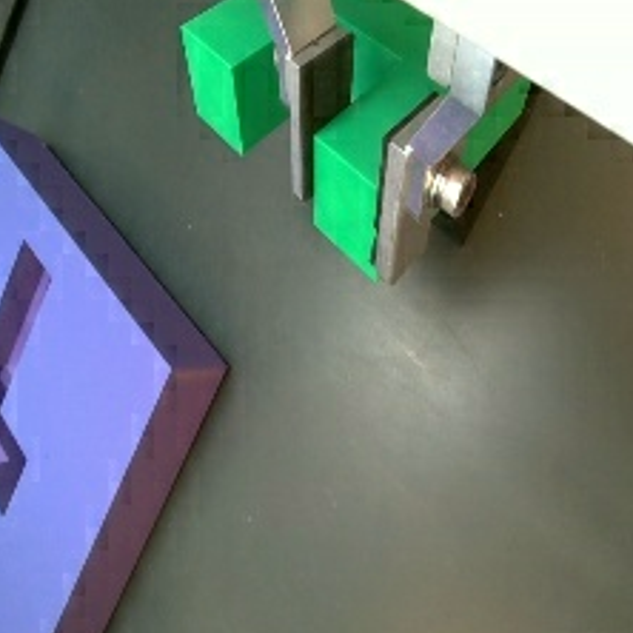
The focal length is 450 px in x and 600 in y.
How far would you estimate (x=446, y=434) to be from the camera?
22.5 cm

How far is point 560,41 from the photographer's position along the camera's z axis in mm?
64

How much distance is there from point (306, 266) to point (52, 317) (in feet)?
0.50

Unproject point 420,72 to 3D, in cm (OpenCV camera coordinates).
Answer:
(3.9, -6.8, 16.4)

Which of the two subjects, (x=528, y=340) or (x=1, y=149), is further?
(x=1, y=149)

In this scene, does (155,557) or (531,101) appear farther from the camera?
(155,557)

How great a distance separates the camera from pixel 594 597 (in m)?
0.20

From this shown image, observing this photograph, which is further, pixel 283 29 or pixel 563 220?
pixel 563 220

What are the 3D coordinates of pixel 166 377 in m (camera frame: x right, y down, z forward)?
(-0.076, 0.023, 0.230)

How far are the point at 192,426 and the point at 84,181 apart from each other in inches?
6.90

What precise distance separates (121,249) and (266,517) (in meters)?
0.16

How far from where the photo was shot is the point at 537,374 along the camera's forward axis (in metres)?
0.21

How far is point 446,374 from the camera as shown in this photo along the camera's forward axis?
22.6 cm

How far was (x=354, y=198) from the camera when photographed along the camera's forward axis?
145mm

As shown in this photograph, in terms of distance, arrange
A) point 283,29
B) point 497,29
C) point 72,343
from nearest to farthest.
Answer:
point 497,29 → point 283,29 → point 72,343

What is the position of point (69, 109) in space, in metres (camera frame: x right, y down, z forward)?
(-0.194, -0.122, 0.350)

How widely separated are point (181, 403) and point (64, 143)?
8.27 inches

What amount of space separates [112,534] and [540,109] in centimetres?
28.6

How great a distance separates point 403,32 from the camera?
0.18 meters

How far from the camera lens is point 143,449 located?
243 mm

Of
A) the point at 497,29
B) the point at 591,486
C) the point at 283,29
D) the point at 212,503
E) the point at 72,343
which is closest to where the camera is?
the point at 497,29

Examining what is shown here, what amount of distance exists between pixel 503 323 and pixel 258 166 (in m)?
0.16

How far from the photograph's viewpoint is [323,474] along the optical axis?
0.822 feet
